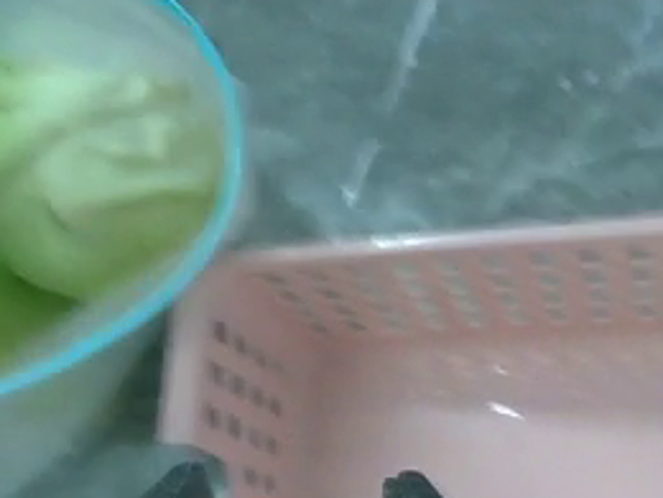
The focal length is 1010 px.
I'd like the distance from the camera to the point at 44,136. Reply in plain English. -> Estimated at 29.1 centimeters.
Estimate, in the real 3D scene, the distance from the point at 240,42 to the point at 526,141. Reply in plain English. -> I get 14.6 centimeters.
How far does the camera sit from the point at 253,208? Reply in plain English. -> Close to 44.0 centimeters.
